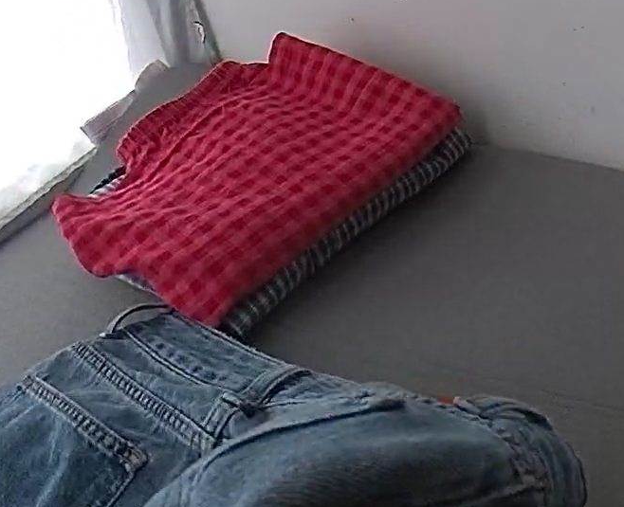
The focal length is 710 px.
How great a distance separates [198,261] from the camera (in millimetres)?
442

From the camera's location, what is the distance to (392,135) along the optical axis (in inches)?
20.35

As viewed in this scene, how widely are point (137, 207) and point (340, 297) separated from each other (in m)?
0.157

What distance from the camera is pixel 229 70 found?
0.613 metres

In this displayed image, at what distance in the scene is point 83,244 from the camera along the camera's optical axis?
1.568 ft

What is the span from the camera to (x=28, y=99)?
0.683 metres

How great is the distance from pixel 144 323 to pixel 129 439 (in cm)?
12.5

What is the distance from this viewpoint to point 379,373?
0.405 m

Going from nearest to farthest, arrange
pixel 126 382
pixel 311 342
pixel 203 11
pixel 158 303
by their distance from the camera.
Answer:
pixel 126 382
pixel 311 342
pixel 158 303
pixel 203 11

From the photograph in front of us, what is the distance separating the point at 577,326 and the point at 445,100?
0.718 ft

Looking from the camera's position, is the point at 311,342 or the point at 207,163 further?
the point at 207,163

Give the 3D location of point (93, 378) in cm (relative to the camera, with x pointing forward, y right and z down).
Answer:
(38.8, -12.5, 7.0)

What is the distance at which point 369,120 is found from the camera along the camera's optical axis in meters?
0.540

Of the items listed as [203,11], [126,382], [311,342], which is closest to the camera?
[126,382]

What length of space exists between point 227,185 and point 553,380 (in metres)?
0.253

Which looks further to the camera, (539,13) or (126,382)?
(539,13)

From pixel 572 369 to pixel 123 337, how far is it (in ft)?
0.890

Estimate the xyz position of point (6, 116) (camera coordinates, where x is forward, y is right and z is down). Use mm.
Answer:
(667, -304, -149)

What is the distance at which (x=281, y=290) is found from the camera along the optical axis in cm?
46.7

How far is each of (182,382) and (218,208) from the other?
0.440 ft

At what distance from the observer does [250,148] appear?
513 mm

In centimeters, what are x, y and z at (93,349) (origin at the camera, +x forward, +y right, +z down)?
(42.3, -13.5, 5.8)

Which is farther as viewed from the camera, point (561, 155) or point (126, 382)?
point (561, 155)
